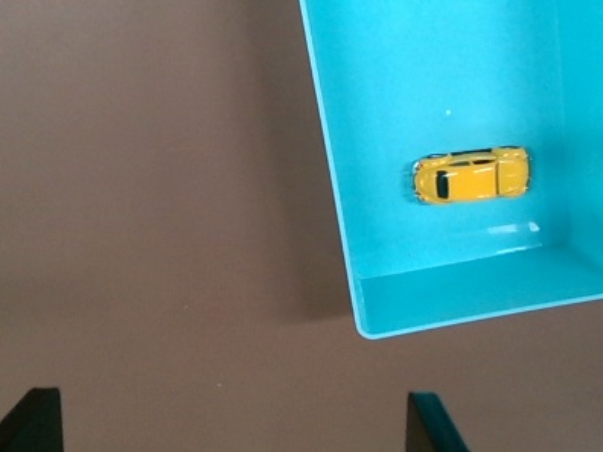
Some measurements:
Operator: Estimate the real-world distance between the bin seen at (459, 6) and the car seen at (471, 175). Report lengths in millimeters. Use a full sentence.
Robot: distance from the bin seen at (459, 6) to the car seen at (471, 175) is roughly 155 mm
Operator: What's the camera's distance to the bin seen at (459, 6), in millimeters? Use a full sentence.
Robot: Along the camera's viewing axis, the bin seen at (459, 6) is 530 mm out.
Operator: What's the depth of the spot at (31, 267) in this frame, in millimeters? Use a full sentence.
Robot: The spot at (31, 267) is at a depth of 593 mm.
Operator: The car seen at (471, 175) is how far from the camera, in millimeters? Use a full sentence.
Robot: From the viewpoint of this photo, the car seen at (471, 175) is 544 mm away.
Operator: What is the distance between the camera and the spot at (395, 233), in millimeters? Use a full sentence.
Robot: The depth of the spot at (395, 233) is 597 mm.
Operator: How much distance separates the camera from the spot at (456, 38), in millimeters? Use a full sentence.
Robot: The depth of the spot at (456, 38) is 539 mm.
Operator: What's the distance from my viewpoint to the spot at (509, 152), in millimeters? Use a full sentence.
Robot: Seen from the camera, the spot at (509, 152) lies at a depth of 553 mm.
